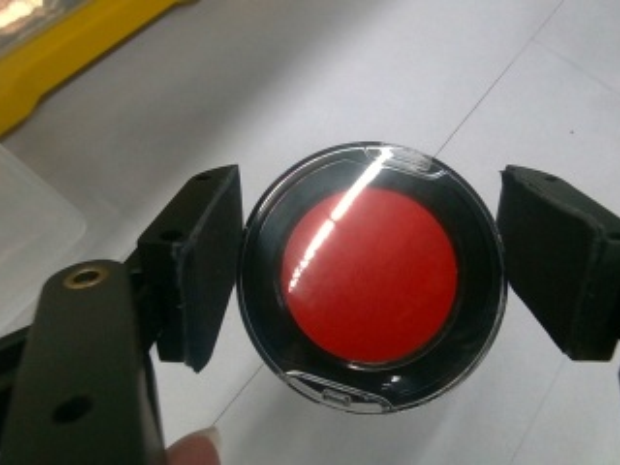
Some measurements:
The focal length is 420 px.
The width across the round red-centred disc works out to 3.6 cm.
